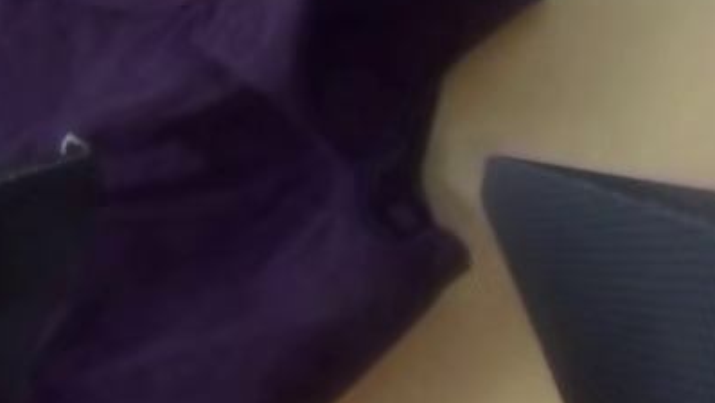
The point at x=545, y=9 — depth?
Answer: 26.4 cm
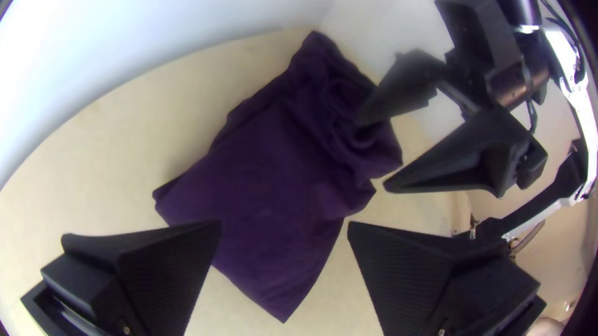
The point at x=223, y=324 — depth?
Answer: 17.5 cm
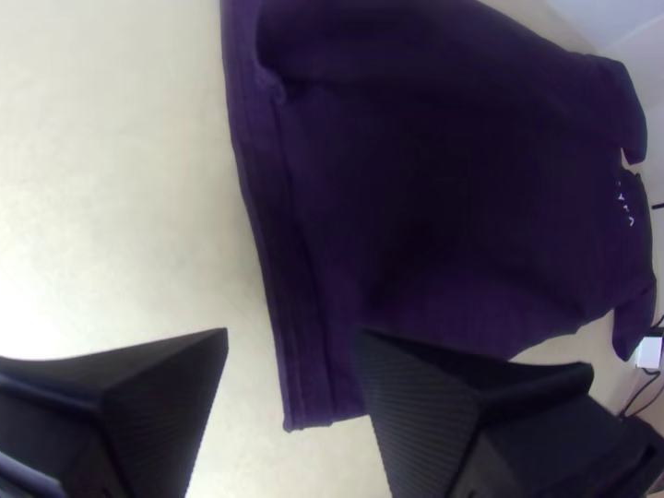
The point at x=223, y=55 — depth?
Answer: 13.7 cm
